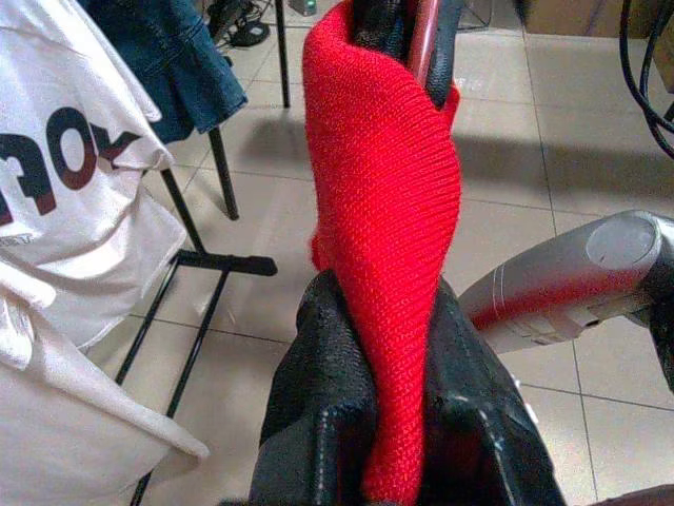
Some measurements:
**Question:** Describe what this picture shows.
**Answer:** A black gripper holds a piece of red knitted fabric above a pale floor, with white and denim clothes near black metal bars on the left and a grey robot-like arm on the right.

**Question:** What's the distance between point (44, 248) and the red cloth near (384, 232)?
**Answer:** About 0.621 metres, straight-line.

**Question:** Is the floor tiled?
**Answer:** Yes, the floor is covered in pale tiles.

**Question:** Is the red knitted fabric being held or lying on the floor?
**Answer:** Held by the gripper

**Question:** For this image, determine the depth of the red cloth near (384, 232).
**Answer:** The red cloth near (384, 232) sits about 0.063 metres away.

